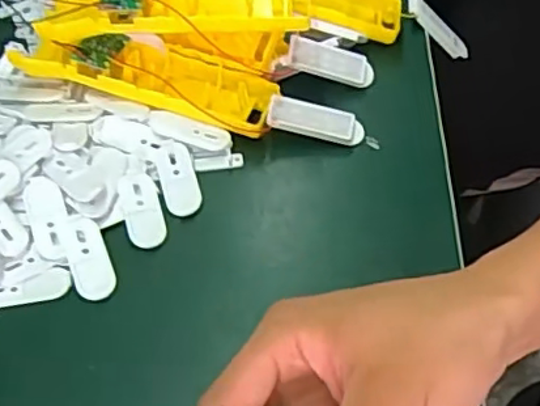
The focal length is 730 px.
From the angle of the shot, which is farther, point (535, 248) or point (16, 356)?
point (16, 356)

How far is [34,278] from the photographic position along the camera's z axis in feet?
1.231

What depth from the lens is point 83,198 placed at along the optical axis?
1.287 ft

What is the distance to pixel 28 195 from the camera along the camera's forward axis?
39.4 cm

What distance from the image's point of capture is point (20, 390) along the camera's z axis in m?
0.338

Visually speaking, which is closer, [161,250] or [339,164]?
[161,250]

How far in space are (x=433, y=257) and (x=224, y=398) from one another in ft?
0.553

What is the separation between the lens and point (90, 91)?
44.6 centimetres

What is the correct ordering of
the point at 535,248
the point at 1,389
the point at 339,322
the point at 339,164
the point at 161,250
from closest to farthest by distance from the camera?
the point at 339,322, the point at 535,248, the point at 1,389, the point at 161,250, the point at 339,164

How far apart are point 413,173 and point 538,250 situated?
13.5 cm

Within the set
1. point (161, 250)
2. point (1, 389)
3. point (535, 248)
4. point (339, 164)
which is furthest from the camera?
point (339, 164)

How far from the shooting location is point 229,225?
1.319 ft

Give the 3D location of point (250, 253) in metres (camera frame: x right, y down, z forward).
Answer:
(-0.010, 0.027, 0.392)

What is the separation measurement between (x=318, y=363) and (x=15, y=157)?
0.219 m

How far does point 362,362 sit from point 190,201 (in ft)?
0.553

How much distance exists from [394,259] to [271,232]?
0.225 feet

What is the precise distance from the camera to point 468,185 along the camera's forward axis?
713 millimetres

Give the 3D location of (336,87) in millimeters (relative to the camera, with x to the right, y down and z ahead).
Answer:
(42, -74, 463)

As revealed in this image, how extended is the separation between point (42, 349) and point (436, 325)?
0.192m

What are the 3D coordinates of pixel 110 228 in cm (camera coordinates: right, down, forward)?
(-8.5, 1.4, 39.3)

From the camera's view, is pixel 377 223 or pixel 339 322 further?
pixel 377 223

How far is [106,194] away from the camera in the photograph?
0.395 m

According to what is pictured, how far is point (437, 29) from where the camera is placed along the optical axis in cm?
50.6
